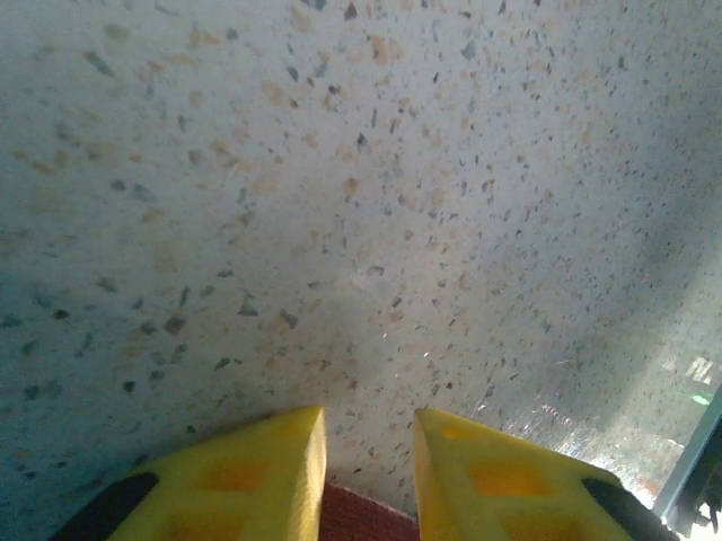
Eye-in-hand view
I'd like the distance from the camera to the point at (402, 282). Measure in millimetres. 101 mm
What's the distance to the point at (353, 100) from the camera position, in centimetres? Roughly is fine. 8 cm
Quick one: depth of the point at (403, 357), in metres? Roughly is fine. 0.11 m
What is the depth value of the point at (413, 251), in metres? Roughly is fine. 0.10 m
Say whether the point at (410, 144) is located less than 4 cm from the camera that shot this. Nope
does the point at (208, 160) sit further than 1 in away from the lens Yep
